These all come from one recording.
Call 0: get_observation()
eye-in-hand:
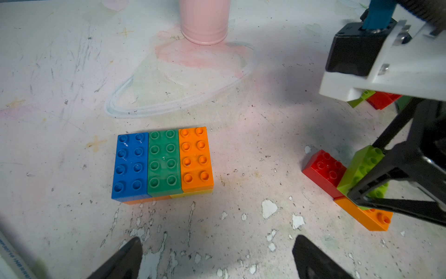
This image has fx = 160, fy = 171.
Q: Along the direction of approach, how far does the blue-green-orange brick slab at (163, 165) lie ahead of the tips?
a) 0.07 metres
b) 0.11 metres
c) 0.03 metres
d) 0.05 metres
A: a
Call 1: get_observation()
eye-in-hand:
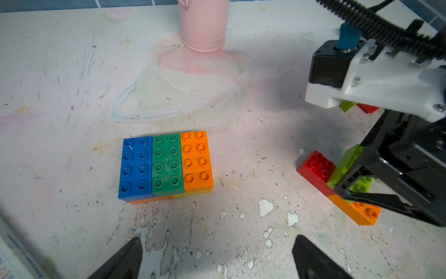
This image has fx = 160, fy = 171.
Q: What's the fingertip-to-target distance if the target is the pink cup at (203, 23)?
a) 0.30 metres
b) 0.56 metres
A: a
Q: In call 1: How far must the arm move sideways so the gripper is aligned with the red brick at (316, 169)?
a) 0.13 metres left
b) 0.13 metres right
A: b
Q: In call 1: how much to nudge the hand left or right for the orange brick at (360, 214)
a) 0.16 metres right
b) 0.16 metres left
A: a
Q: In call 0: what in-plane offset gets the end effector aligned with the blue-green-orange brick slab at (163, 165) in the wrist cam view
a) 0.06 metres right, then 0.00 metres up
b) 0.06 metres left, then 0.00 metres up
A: b
